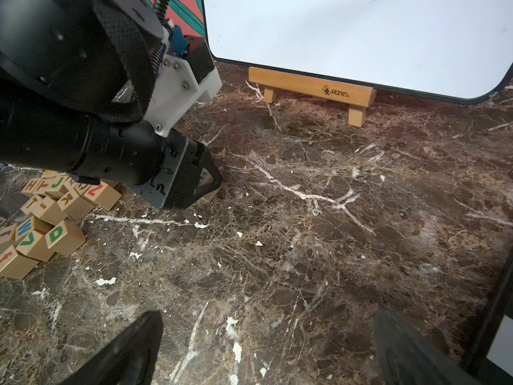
(1) Fingertips to the whiteboard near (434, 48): how far? No need to be exact.
Solution: approx 29 centimeters
